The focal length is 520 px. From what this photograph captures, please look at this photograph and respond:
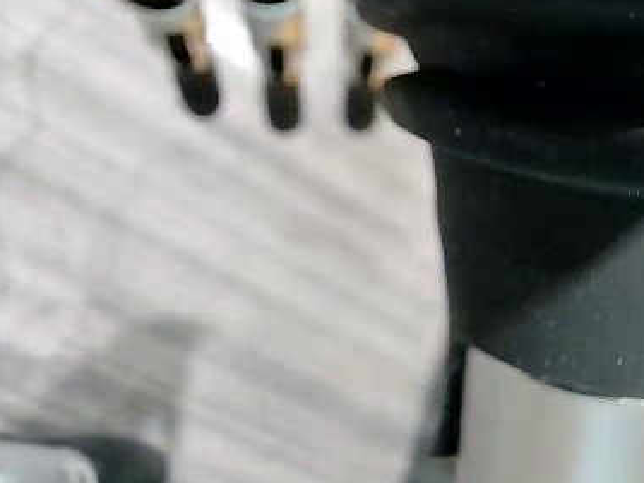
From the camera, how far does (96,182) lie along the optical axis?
55.9 cm

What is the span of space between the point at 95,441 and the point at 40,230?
21.8cm

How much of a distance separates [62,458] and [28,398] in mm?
65

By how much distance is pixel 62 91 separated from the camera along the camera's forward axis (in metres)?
0.57

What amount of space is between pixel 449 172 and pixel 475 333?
25mm

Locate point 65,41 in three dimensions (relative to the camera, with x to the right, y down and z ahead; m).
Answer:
(-0.296, -0.231, 0.582)

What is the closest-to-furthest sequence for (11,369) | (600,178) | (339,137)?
(600,178) < (11,369) < (339,137)

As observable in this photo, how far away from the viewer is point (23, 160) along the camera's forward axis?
52.7 centimetres

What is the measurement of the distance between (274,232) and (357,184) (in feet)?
0.51

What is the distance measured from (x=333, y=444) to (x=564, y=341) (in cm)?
59.8

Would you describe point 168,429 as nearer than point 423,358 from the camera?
Yes

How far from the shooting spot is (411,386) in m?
0.70

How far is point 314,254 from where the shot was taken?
2.221 feet

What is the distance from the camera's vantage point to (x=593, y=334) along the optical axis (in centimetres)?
7.1

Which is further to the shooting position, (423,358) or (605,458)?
(423,358)

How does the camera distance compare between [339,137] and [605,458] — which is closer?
[605,458]

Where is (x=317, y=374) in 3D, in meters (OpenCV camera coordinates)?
(-0.005, 0.163, 0.638)

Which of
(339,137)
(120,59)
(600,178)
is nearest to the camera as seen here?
(600,178)

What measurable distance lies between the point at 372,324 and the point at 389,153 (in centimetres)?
26.5

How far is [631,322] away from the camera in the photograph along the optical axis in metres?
0.07

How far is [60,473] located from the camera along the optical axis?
47.6cm

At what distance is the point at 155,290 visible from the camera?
1.847 ft

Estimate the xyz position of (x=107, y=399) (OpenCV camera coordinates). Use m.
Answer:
(-0.215, 0.159, 0.514)
